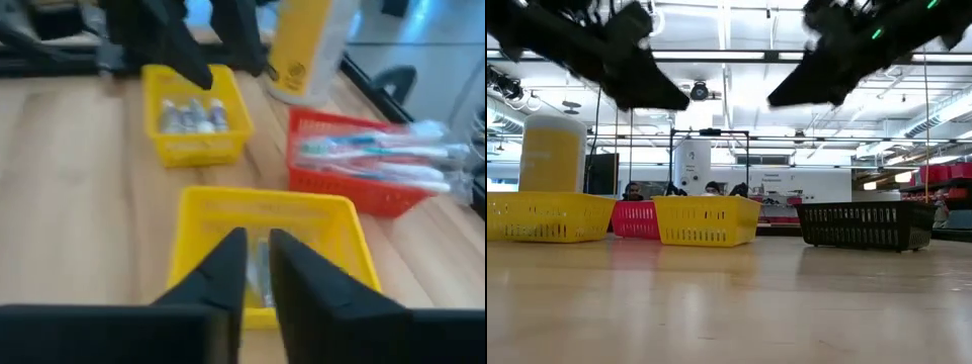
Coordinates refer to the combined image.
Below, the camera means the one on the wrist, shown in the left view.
The distance between the lens and the spot at [404, 153] is 14.0 in.
From where the picture was taken, the spot at [479, 221] is about 15.1 in away.
In the comparison between the spot at [258, 108] and the spot at [61, 181], the closer to the camera is the spot at [61, 181].
distance from the spot at [479, 221] to the spot at [342, 111] is roughly 9.3 in
Depth comparison of the spot at [382, 228] and the spot at [171, 341]: the farther is the spot at [382, 228].
The 3D distance between the spot at [61, 181] and the spot at [258, 108] comes to 11.2 in.
Measured from the camera, the spot at [342, 111] is 20.4 in away.
The spot at [382, 228] and the spot at [404, 153] sit about 3.3 in from each other.
